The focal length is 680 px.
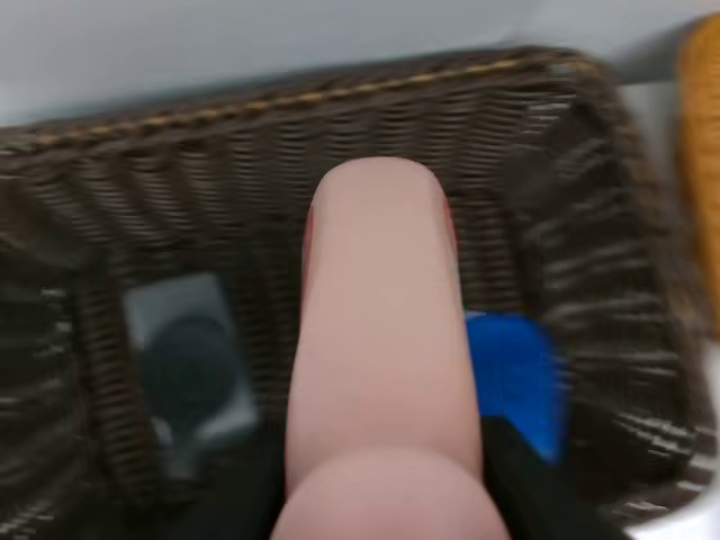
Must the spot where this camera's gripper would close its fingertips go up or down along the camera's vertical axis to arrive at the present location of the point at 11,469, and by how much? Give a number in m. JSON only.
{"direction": "down", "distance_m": 0.047}

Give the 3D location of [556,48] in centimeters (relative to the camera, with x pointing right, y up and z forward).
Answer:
(8.3, 9.8, 29.9)

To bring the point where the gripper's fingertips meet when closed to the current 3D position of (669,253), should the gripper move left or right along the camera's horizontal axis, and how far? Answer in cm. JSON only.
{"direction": "right", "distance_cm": 12.2}

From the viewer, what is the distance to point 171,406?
33.4 centimetres

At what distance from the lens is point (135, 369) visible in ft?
1.106

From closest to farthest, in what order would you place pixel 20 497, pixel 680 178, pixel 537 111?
pixel 20 497, pixel 537 111, pixel 680 178

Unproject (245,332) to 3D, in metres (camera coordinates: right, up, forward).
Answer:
(-0.061, -0.029, 0.347)

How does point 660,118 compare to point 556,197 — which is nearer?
point 556,197

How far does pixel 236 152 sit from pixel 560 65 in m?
0.144

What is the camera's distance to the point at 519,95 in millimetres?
302

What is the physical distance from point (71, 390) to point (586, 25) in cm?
29.2

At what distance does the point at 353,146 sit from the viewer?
1.014ft

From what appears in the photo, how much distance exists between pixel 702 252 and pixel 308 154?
0.195m

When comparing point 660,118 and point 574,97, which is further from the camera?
point 660,118

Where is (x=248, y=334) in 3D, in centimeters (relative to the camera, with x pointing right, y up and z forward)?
(-6.0, -3.0, 34.7)

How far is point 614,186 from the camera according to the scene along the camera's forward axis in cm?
30.0

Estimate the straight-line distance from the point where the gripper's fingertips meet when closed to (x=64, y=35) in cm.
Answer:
18.3

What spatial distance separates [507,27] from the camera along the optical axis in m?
0.288

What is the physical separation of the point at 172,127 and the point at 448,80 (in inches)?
4.53

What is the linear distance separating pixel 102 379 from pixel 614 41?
0.297 m

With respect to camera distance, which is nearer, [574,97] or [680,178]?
[574,97]

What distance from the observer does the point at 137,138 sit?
268 millimetres

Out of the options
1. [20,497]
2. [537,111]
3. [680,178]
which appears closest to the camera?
[20,497]

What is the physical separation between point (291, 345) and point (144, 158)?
12.2 centimetres

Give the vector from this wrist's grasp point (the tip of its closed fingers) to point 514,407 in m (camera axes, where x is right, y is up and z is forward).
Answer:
(0.038, -0.007, 0.069)

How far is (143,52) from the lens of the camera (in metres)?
0.247

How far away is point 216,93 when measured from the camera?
28.2 centimetres
